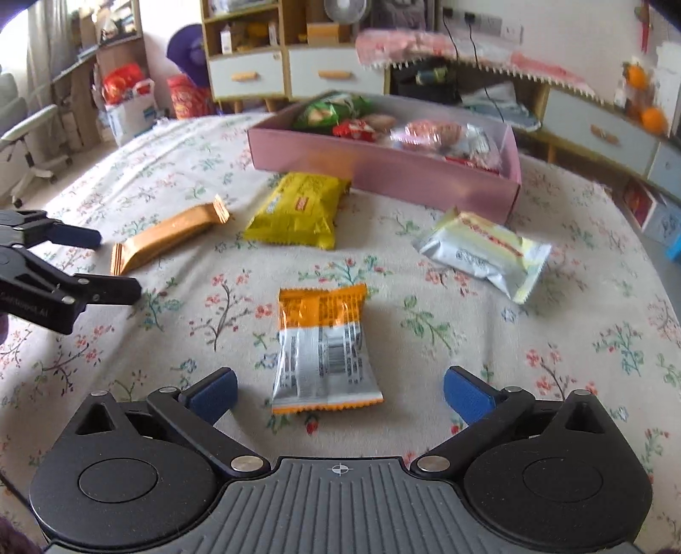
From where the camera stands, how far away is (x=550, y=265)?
20.3 cm

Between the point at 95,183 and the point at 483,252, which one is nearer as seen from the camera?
the point at 483,252

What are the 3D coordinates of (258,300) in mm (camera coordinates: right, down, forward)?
(-49, 4, 183)

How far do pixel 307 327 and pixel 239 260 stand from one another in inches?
3.25

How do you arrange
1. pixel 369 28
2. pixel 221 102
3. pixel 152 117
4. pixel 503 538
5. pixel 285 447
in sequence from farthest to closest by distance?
pixel 152 117 → pixel 221 102 → pixel 369 28 → pixel 285 447 → pixel 503 538

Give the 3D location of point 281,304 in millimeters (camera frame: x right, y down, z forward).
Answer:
(-33, 6, 171)

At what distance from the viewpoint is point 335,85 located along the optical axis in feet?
3.113

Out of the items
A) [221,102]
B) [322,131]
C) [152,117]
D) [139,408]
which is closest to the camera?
[139,408]

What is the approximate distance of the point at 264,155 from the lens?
280 mm

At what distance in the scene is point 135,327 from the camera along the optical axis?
165 mm

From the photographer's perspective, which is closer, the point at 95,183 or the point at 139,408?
the point at 139,408

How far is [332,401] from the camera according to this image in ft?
0.441

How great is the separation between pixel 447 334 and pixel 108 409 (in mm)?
157

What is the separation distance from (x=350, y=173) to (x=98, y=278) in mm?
210

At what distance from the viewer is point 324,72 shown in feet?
3.016

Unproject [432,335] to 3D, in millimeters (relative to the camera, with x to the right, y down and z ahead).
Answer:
(48, 22, 165)

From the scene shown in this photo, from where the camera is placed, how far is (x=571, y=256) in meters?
0.211

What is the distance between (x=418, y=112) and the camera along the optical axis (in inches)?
14.07

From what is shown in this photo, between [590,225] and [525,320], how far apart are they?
0.183 metres

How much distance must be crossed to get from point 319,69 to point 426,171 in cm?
99.2

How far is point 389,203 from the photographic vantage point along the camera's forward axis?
25.4cm

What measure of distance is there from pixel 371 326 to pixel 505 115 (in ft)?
3.255

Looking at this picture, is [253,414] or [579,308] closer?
[253,414]
